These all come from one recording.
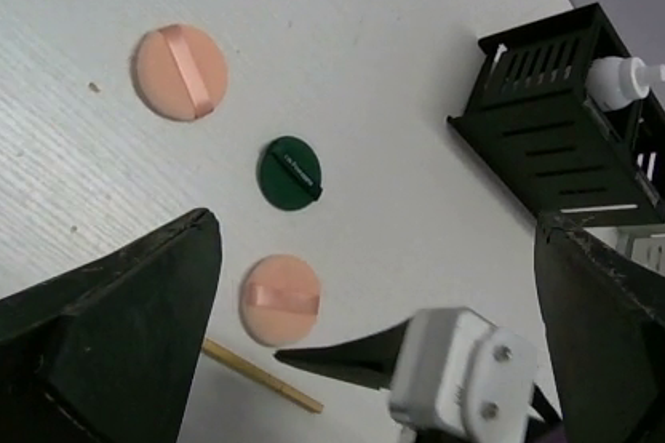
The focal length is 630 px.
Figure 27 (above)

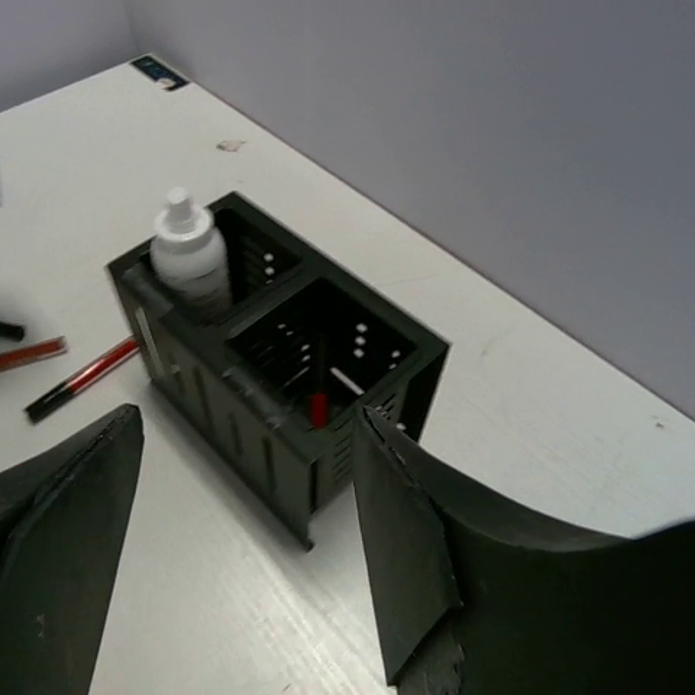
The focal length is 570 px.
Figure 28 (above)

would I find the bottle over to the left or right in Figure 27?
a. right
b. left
a. right
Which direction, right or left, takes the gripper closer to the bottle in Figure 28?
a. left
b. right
a. left
